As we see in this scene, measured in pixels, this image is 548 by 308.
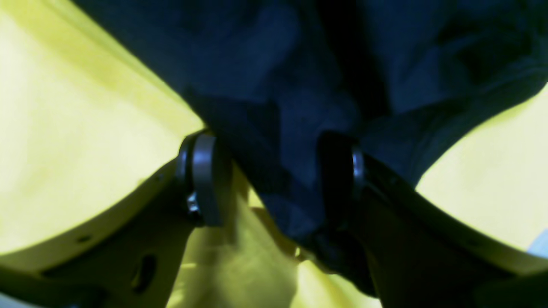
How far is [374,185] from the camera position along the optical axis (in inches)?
3.04

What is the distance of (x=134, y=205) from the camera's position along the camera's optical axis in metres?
0.066

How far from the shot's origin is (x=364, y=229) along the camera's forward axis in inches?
3.26

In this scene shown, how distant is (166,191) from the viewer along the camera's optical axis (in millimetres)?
74

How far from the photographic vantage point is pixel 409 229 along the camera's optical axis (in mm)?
63

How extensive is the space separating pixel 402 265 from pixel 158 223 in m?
0.072

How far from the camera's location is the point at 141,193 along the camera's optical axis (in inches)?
2.82

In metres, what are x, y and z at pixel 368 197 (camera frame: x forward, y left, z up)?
(0.079, -0.032, -0.015)

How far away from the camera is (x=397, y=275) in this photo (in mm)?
69

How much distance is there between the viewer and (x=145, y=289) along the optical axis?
0.067 metres

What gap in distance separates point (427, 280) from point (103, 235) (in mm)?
80

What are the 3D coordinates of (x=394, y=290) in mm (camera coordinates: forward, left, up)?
(71, -37, -42)
